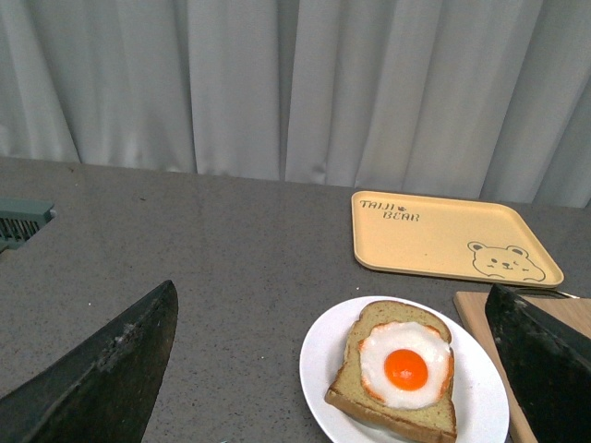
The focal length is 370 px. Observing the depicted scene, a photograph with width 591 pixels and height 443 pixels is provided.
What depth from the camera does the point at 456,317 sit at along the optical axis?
0.47 meters

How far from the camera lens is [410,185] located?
737mm

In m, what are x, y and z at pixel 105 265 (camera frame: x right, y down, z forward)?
(-0.267, 0.054, 0.518)

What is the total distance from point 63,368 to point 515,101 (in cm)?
77.7

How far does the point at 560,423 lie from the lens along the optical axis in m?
0.07

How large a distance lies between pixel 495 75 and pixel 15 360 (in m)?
0.77

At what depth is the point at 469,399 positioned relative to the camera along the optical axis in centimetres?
34.7

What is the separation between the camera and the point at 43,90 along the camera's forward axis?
0.70 metres

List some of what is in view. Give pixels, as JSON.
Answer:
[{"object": "plate", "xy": [479, 396]}]

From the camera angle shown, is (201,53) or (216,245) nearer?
(216,245)

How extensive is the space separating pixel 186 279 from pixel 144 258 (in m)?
0.08

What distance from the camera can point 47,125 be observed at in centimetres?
73.7

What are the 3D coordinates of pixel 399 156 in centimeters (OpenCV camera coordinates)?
(19.7, -13.3, 69.6)

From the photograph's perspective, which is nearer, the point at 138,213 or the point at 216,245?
the point at 216,245

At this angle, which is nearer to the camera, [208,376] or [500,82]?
[208,376]

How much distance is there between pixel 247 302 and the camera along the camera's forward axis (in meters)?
0.47

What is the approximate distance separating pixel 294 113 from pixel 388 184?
23.2 cm

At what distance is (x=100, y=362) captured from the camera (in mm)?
67
